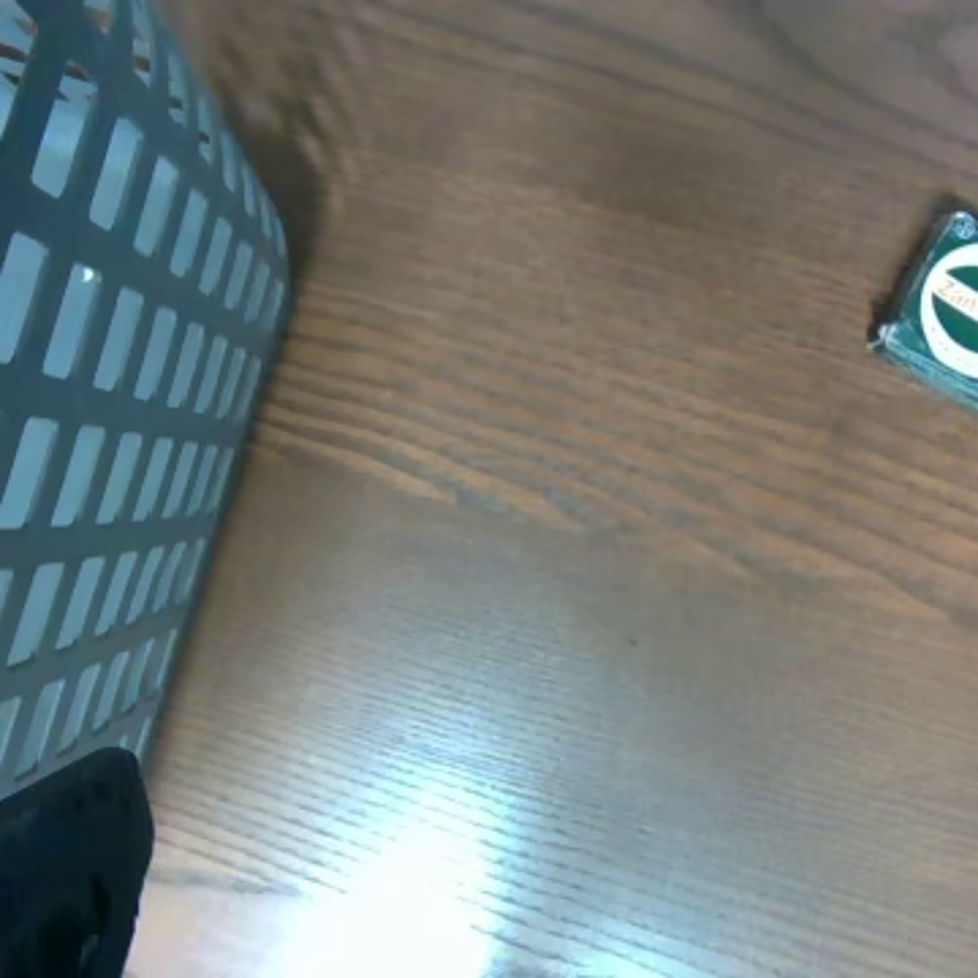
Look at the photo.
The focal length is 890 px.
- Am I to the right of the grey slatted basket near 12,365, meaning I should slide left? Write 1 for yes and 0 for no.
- 1
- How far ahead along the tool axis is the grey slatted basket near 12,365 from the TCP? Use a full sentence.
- The approach depth from the fingertips to the grey slatted basket near 12,365 is about 10.9 centimetres.
